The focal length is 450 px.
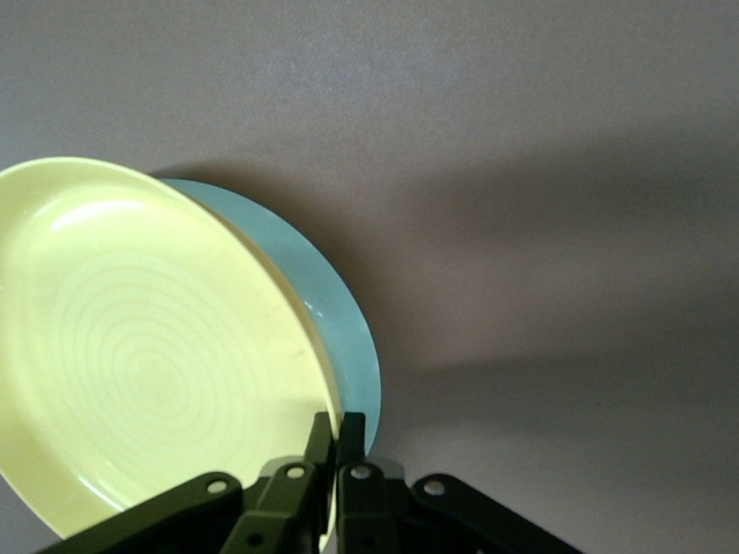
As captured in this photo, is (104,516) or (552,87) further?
(104,516)

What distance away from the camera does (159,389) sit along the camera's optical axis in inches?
6.87

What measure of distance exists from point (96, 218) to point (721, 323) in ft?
0.741

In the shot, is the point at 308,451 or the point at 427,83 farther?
the point at 427,83

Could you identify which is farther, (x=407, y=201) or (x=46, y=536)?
(x=46, y=536)

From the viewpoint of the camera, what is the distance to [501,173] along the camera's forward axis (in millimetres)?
161

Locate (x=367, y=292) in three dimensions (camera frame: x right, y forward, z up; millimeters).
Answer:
(-2, 187, -6)

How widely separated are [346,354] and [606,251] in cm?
10.7

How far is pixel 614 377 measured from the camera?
17.4 centimetres

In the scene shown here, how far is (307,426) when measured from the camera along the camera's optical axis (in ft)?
0.517

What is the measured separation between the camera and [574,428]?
0.184 m

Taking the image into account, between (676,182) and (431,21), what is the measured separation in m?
0.099

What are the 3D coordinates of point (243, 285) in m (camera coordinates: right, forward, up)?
(-0.043, 0.149, -0.002)

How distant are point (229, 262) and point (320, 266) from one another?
0.151 ft

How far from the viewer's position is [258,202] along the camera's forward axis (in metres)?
0.186

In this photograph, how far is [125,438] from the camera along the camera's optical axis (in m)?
0.187

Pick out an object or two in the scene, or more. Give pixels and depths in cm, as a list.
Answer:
- mint-green round plate [346, 335]: 18.7 cm

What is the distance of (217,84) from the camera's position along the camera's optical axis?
175 millimetres
